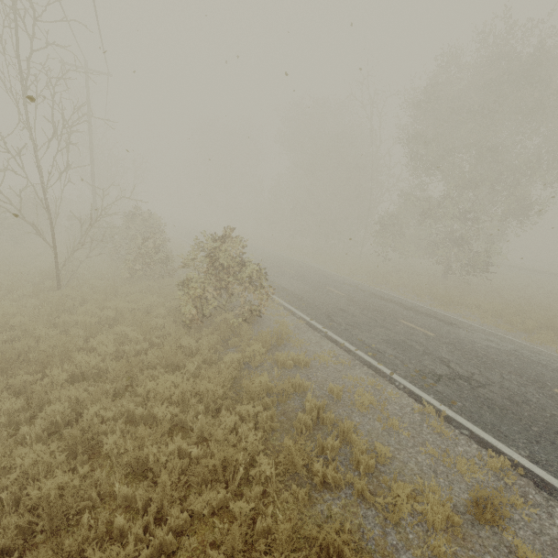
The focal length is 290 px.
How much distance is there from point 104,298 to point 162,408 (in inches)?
250

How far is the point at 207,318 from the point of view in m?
10.5

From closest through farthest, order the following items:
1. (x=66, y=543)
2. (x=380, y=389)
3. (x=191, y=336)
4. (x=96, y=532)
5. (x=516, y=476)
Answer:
(x=66, y=543) → (x=96, y=532) → (x=516, y=476) → (x=380, y=389) → (x=191, y=336)

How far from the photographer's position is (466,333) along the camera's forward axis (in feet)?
37.2

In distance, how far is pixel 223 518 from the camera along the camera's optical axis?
413cm

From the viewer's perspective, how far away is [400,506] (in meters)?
3.95

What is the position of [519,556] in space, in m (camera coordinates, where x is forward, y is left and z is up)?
(3.59, -2.97, -3.44)

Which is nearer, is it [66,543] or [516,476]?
[66,543]

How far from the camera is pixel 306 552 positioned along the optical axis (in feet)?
12.4

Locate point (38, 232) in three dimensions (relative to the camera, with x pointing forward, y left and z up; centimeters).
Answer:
(1046, 852, 165)

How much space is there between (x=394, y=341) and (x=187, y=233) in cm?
3105

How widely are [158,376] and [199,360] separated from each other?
3.37ft

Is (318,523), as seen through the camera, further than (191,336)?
No

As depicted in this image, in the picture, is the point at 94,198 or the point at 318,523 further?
the point at 94,198

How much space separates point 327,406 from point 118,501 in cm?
410

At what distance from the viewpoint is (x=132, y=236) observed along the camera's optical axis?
1603 cm

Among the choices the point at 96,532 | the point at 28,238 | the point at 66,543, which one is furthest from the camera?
the point at 28,238

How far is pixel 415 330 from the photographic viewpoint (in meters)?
10.9

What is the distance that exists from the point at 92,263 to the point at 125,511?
1516 centimetres

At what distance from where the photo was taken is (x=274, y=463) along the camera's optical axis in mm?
4840

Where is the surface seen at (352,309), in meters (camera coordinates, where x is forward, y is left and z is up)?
(12.72, -3.20, -1.32)

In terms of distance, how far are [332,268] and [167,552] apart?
21.2 m
